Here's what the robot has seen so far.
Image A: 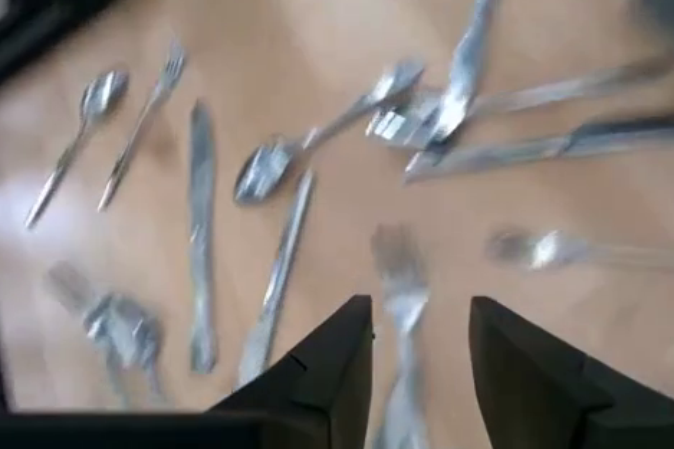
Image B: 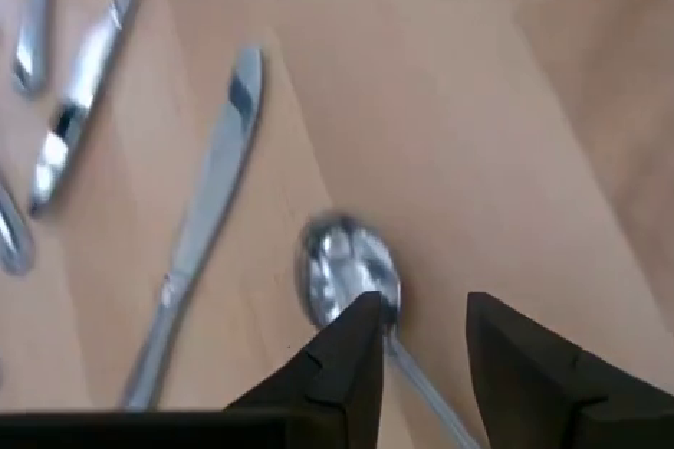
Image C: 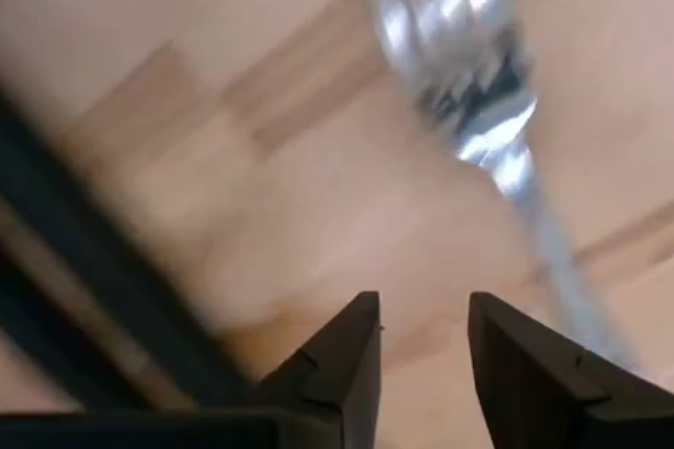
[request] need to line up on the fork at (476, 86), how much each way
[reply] Right 17 mm, up 48 mm.
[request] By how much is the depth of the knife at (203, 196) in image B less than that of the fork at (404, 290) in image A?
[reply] 117 mm.
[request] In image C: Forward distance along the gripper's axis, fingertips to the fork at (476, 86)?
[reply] Approximately 47 mm.
